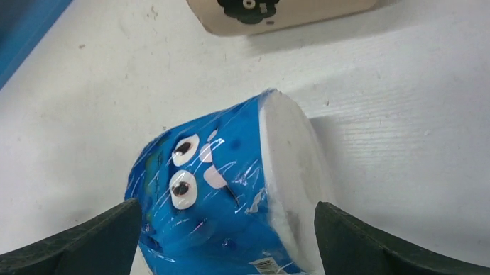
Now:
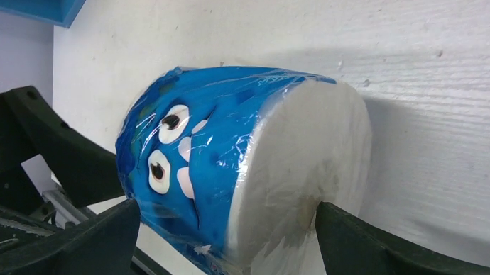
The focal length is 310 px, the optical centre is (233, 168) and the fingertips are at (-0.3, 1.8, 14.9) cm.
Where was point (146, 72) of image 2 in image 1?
[87, 145]
